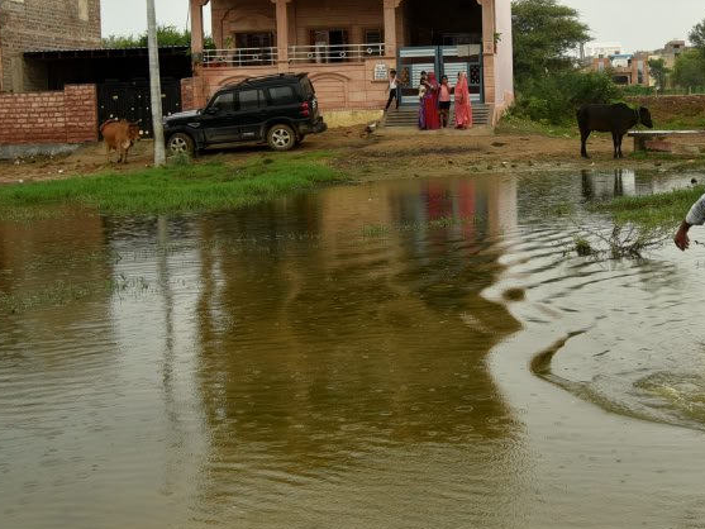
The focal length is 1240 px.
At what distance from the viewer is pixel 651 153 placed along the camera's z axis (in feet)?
87.9

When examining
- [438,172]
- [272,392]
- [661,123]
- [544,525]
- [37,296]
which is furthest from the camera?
[661,123]

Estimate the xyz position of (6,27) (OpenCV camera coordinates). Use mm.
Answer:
(-12398, -8589, 45705)

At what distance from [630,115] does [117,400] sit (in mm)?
20502

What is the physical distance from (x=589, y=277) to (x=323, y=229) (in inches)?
212

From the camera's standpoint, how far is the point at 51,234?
1689 cm

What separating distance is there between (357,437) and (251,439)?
21.5 inches

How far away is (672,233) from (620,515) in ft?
29.5

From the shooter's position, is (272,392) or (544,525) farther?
(272,392)

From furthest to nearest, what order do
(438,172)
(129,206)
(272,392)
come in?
(438,172) > (129,206) > (272,392)

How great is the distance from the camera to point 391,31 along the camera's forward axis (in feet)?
118

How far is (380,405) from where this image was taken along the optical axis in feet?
23.3

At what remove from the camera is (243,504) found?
550cm

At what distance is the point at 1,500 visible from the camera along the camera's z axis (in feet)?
18.8

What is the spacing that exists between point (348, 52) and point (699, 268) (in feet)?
86.7

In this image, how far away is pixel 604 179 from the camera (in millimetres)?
22163

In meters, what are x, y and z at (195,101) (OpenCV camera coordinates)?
(-4.60, -4.81, 37.01)

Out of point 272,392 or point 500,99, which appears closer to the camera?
point 272,392

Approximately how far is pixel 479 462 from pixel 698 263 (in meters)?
6.48

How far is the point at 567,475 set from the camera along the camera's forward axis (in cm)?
568

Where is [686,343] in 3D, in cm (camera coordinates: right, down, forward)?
(228, 54, 834)

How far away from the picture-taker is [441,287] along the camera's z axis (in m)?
11.0

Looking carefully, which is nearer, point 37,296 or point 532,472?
point 532,472
